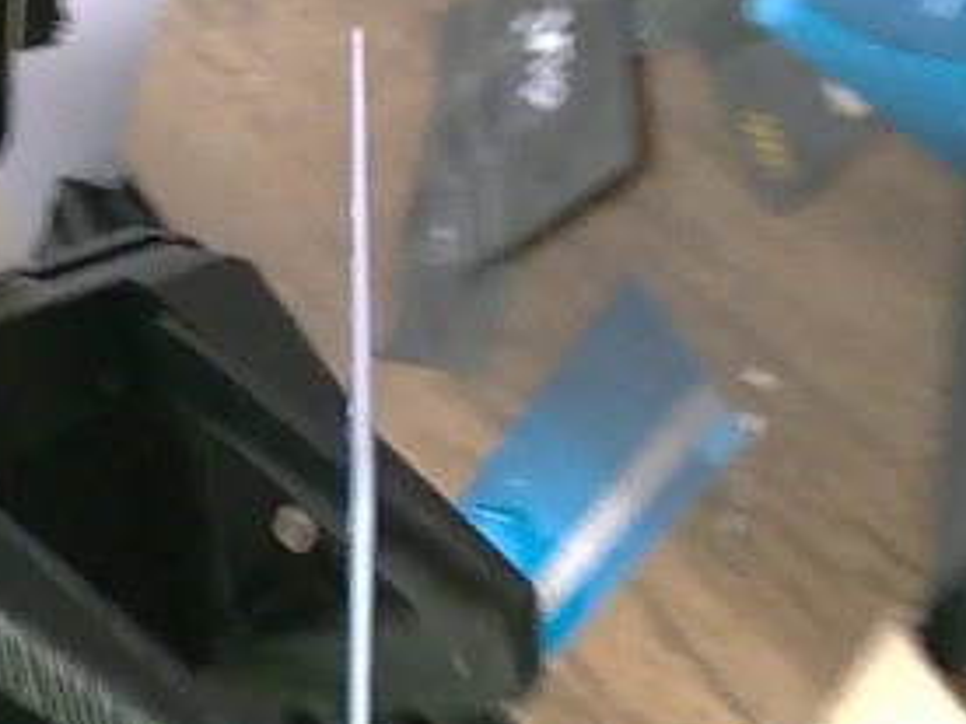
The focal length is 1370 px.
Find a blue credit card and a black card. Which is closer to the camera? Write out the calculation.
Blue credit card: pixel (628, 431), depth ≈ 28.1 cm
Black card: pixel (799, 124), depth ≈ 25.3 cm
Comparison: 25.3 < 28.1
Closer: black card
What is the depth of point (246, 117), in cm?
49.2
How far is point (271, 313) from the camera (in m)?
0.193
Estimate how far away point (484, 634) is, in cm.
15.5
